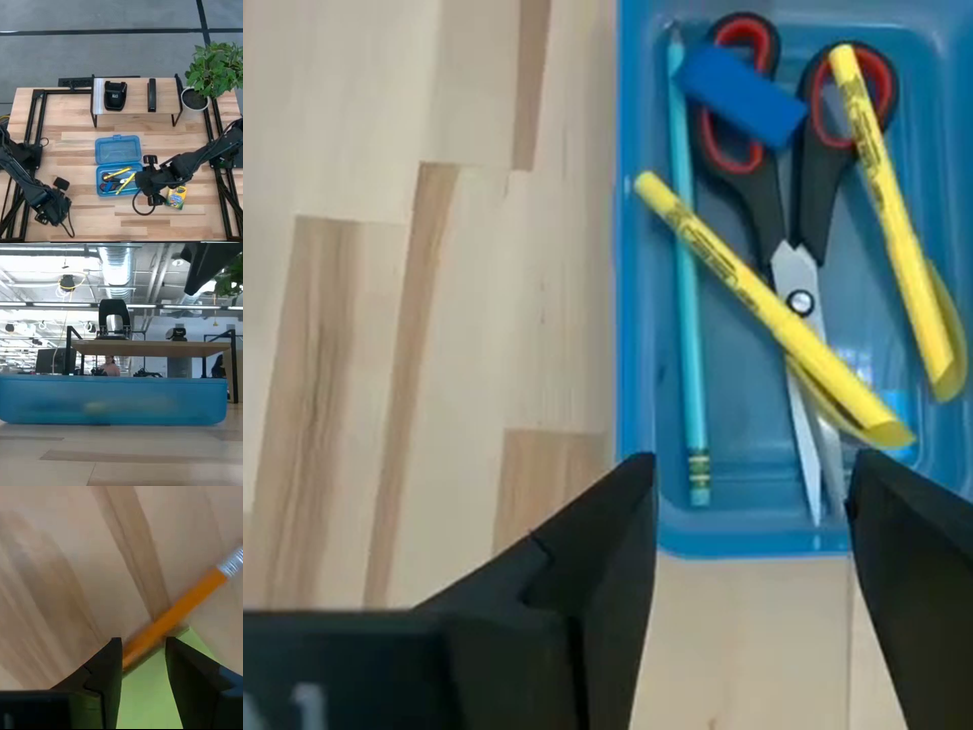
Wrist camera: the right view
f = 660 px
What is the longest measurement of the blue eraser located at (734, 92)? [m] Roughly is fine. 0.05
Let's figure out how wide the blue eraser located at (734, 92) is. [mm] 22
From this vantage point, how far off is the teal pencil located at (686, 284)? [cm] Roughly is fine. 24
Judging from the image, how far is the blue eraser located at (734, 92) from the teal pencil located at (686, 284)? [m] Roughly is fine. 0.07
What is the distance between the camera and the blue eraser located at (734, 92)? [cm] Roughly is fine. 24
